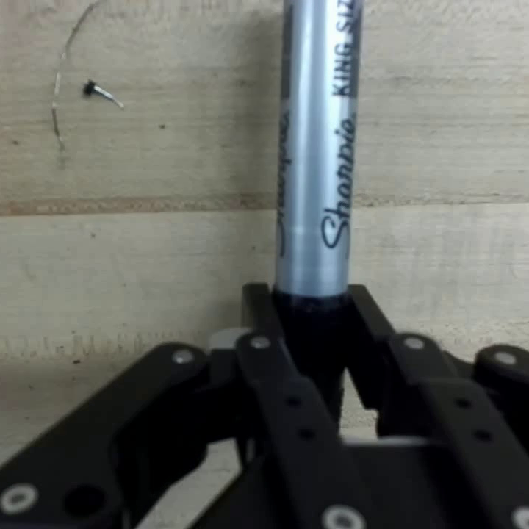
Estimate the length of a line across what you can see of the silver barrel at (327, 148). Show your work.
True size ≈ 2.0 cm
Endpoints: (280, 147), (354, 150)
Size in pixels = sqrt((354 - 280)^2 + (150 - 147)^2) = 74 px
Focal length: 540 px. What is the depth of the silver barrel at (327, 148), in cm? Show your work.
Distance = focal length * true size / size in pixels = 540 * 2.0 / 74 = 14.6 cm
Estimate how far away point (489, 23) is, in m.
0.173
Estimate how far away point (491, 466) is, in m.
0.080
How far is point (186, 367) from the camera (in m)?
0.116
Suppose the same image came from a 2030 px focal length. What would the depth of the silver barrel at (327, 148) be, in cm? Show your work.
Distance = focal length * true size / size in pixels = 2030 * 2.0 / 74 = 54.9 cm
